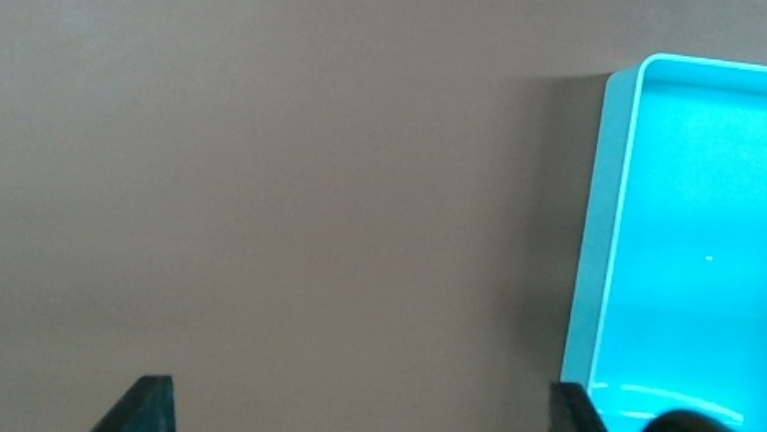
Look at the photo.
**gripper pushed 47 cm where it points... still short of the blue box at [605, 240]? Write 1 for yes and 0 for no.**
0

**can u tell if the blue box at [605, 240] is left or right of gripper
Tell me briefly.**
Right, I think.

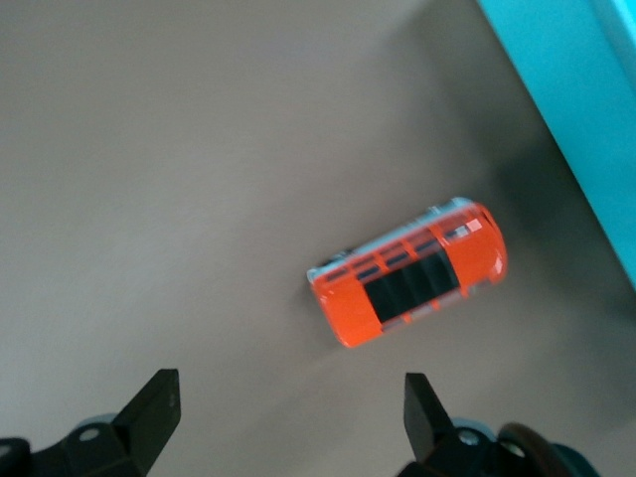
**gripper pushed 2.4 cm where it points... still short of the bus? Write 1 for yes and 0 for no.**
1

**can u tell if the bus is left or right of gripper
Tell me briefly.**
Right, I think.

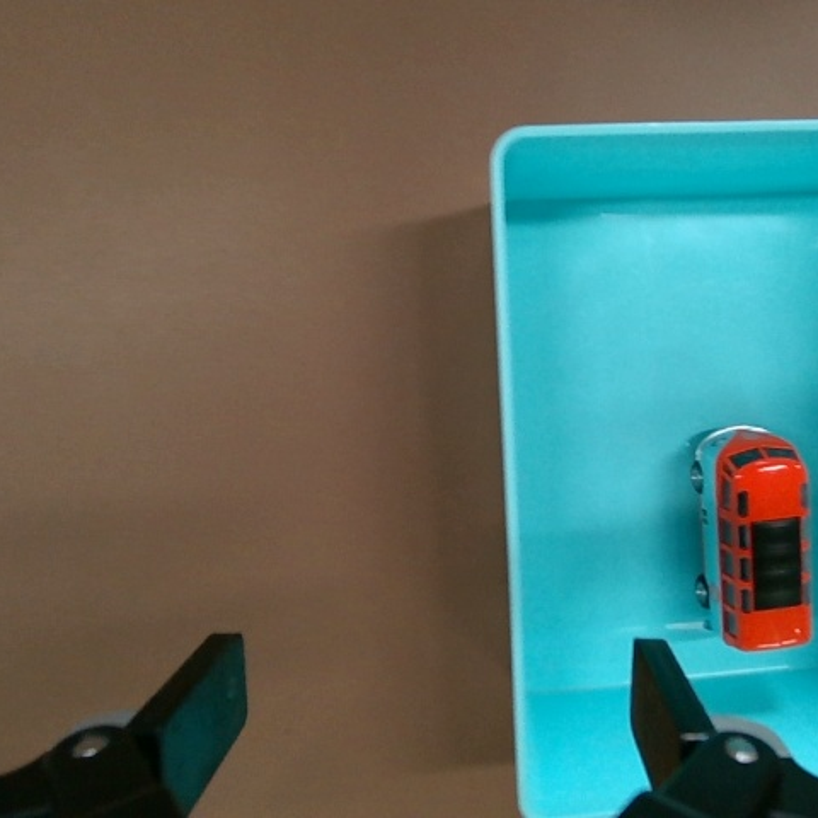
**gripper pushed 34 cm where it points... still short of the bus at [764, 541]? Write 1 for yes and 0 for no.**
0

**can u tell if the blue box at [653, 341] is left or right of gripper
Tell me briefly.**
Right, I think.

